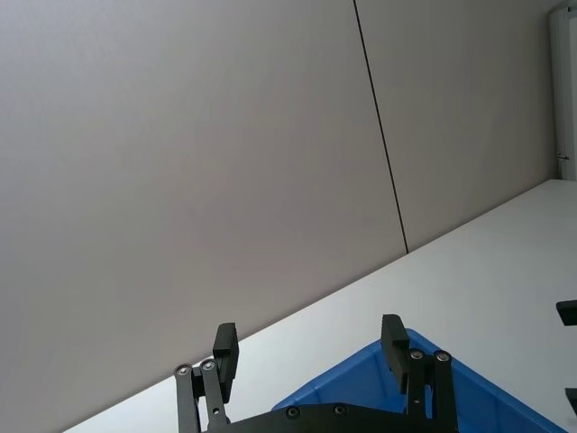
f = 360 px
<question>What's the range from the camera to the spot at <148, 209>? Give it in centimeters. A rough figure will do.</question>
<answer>approx. 50 centimeters</answer>
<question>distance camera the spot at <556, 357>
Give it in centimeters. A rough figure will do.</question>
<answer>approx. 38 centimeters</answer>
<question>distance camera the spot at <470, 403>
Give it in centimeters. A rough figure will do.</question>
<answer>approx. 32 centimeters</answer>
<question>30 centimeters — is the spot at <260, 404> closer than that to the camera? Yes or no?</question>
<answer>no</answer>
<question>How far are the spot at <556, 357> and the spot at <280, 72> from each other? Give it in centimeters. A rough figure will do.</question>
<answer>approx. 50 centimeters</answer>
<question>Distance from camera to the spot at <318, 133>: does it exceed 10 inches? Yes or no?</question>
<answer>yes</answer>
